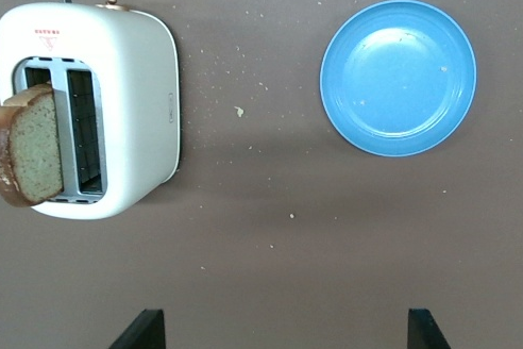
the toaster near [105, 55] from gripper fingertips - 34 cm
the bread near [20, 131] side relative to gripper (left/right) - left
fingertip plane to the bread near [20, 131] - 21 cm
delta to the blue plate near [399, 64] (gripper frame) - right 12 cm / up 16 cm / forward 39 cm
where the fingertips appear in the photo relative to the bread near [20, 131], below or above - below
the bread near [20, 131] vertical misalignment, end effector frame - up 7 cm
